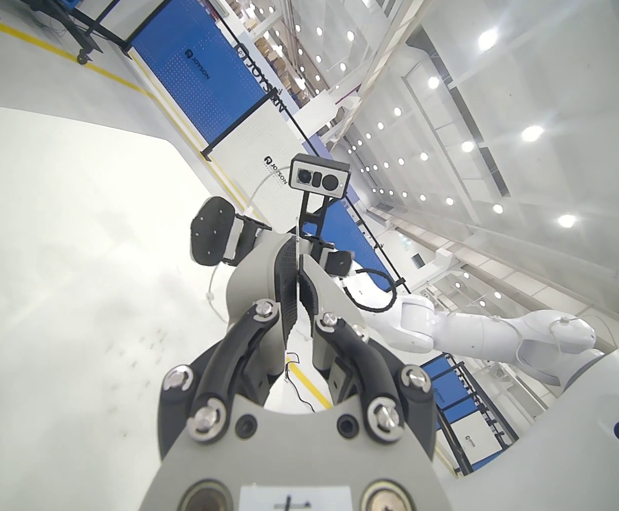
**Based on this photo, what's the distance between the spot at 258,196 and the spot at 498,196 (m)?**
4.70 m

**Based on this photo, what's the distance between the spot at 159,24 and the spot at 459,215 (m)?**
6.52 m

**Based on this photo, what's the distance between the spot at 165,366 and the spot at 223,44 (m)?**
2.88 m

**which one closer to camera, the spot at 159,24 or the spot at 459,215?**
the spot at 159,24

**For the spot at 223,44 and the spot at 427,281, which is farther from the camera?**
the spot at 427,281

**Is the spot at 498,196 in excess of 2 m from the lens?**
yes

